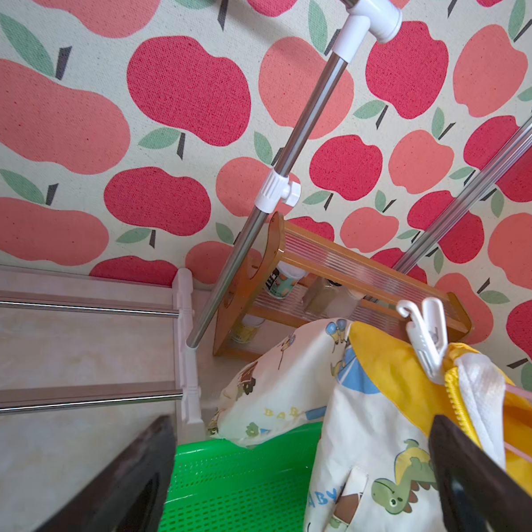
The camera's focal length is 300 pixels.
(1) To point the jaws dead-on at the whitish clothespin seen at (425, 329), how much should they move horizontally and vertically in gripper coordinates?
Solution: Right 3.4in; down 1.8in
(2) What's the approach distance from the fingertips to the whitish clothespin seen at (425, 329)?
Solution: Approximately 4.1in
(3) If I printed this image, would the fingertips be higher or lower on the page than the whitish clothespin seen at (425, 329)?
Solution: Lower
